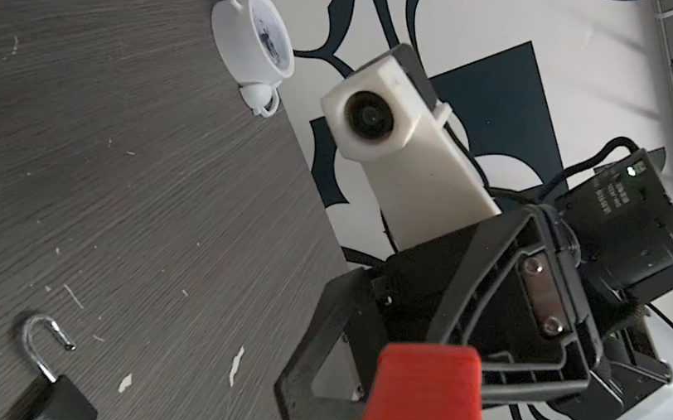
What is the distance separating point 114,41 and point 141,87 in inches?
1.30

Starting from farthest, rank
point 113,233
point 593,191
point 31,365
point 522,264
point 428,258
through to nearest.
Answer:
point 113,233
point 31,365
point 593,191
point 428,258
point 522,264

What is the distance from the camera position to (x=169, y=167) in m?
0.439

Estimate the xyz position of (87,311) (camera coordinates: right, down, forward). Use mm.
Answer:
(-138, 54, 336)

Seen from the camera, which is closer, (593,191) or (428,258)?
(428,258)

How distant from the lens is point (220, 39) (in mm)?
554

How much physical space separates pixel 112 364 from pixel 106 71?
18.6 centimetres

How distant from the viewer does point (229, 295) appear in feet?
1.523

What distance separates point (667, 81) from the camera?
60.2cm

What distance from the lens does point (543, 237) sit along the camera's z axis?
0.205 metres

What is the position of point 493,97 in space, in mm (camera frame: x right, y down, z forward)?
(196, -129, 662)

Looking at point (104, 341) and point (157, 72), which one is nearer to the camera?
point (104, 341)

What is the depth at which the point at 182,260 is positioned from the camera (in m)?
0.423

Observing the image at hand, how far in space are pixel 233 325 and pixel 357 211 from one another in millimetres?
335

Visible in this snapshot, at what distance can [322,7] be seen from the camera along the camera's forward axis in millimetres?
682

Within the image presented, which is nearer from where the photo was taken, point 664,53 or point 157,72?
point 157,72

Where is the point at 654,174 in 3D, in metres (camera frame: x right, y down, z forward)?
(0.156, -0.016, 0.254)

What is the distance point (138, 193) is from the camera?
1.309 feet

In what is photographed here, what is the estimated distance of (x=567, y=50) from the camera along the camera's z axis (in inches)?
24.55

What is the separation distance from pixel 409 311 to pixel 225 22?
0.400 metres

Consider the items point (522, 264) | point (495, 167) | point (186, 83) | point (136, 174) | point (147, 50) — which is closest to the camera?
point (522, 264)

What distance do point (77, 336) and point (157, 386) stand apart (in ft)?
0.216

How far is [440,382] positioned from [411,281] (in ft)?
0.441
